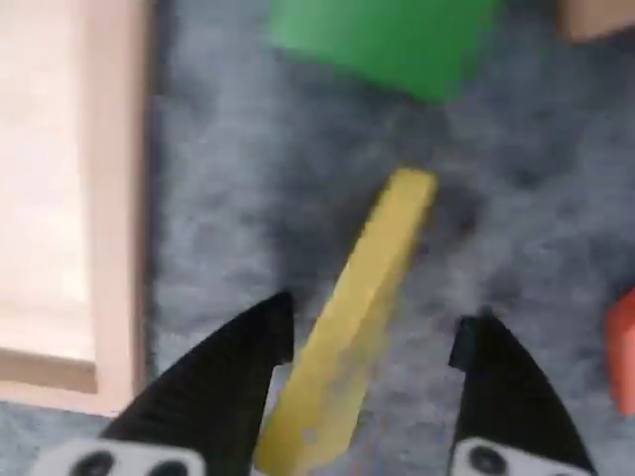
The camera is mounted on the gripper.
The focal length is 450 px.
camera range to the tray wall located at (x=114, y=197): 9.8 centimetres.
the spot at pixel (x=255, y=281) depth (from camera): 11.9 centimetres.
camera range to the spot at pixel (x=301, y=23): 7.9 centimetres.
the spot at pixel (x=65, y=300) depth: 12.3 centimetres.
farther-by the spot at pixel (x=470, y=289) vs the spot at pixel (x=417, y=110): 2.2 centimetres.
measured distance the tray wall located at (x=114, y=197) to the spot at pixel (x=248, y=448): 6.0 centimetres.
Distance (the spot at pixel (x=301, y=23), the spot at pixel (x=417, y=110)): 3.0 centimetres.
